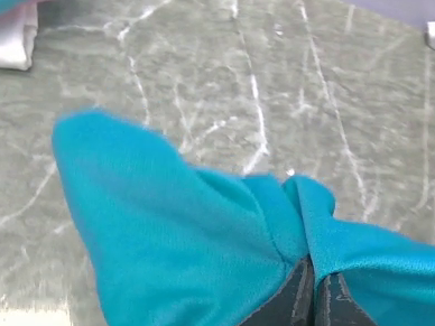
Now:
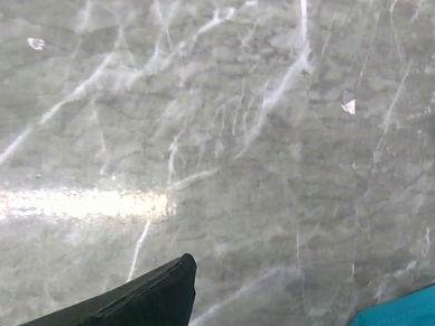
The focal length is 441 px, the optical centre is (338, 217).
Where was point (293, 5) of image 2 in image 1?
[256, 119]
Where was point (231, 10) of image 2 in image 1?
[223, 122]
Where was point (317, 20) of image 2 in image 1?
[269, 127]
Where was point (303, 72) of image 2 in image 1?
[264, 154]
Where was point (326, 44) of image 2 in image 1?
[275, 139]
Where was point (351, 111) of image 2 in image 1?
[292, 175]
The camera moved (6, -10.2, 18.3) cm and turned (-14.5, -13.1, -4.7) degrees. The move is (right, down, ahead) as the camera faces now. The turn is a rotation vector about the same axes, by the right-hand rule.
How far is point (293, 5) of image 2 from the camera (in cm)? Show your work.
Match in image 1: (256, 119)
Lens distortion: small
With the camera's turn undone = (256, 119) rotated by (14.5, 13.1, 4.7) degrees = (369, -9)
Disparity in x = 369 - 293 = 76 px
Pixels from centre = 369 - 338 = 31 px
Depth = (focal length · move right - pixels from centre · move ahead) / disparity = (441 · 6 - 31 · 18.3) / 76 = (2646 - 567.3) / 76 = 2078.7 / 76 = 27.4 cm
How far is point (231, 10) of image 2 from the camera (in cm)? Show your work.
Match in image 1: (223, 122)
Lens distortion: small
With the camera's turn undone = (223, 122) rotated by (14.5, 13.1, 4.7) degrees = (334, -5)
Disparity in x = 334 - 231 = 103 px
Pixels from centre = 334 - 338 = -4 px
Depth = (focal length · move right - pixels from centre · move ahead) / disparity = (441 · 6 - (-4) · 18.3) / 103 = (2646 - (-73.2)) / 103 = 2719.2 / 103 = 26.4 cm
